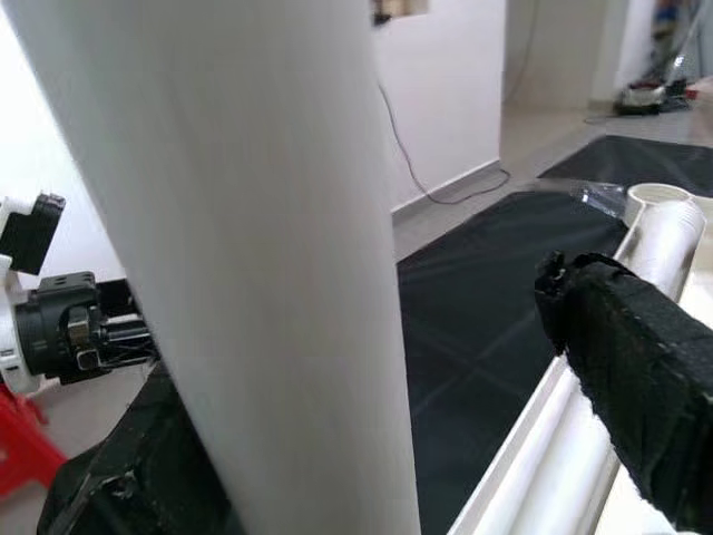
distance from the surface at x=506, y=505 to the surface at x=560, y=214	384 mm
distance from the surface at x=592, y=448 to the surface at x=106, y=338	266 mm
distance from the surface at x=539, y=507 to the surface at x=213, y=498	202 mm
